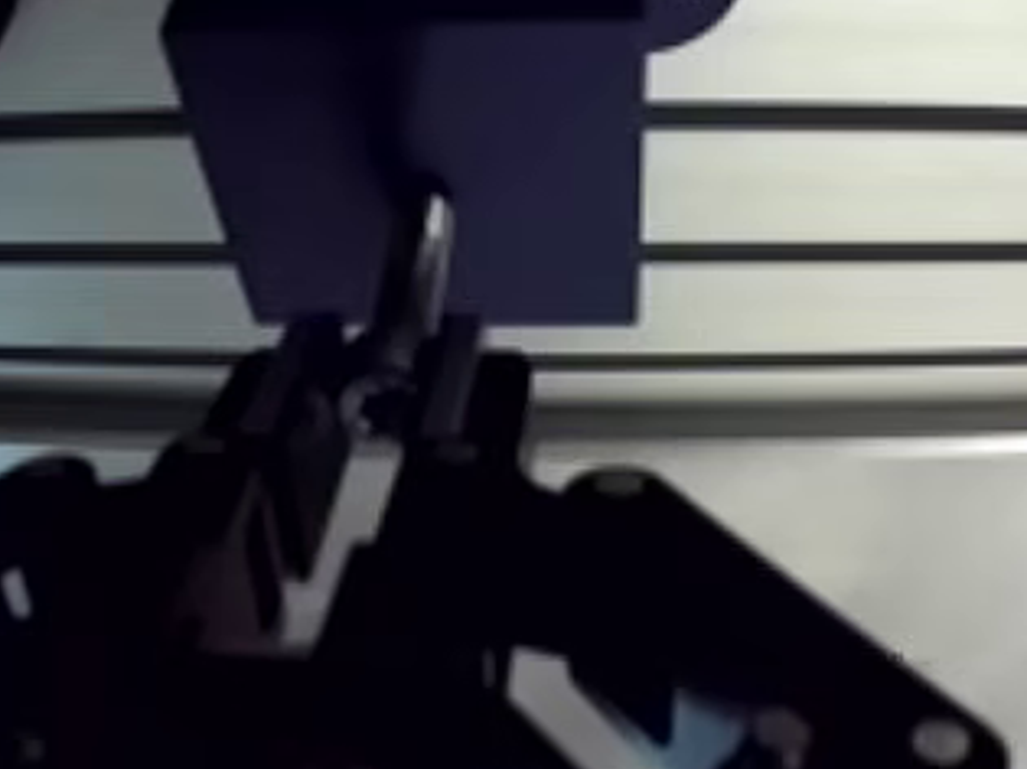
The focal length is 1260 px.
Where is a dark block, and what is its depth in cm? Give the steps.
Pixel: (402, 34)
Opposite edges: (171, 55), (643, 55)
Size in pixels = 643 - 171 = 472 px
Actual size ≈ 7.3 cm
Distance from the camera = focal length * actual size / size in pixels = 1260 * 7.3 / 472 = 19.5 cm
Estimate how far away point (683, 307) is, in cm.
34.7
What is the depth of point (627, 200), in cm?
20.8
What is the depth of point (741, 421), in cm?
38.6
